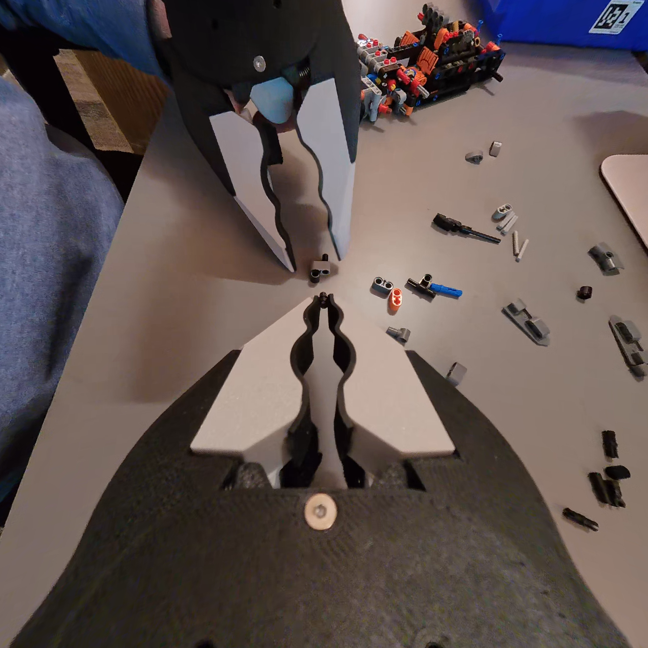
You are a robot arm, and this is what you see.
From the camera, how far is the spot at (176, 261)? 8.3 inches
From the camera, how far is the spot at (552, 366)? 7.6 inches
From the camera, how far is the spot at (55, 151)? 8.0 inches
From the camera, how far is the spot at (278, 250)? 7.7 inches
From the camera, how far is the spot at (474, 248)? 9.1 inches
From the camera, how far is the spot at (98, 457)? 6.2 inches
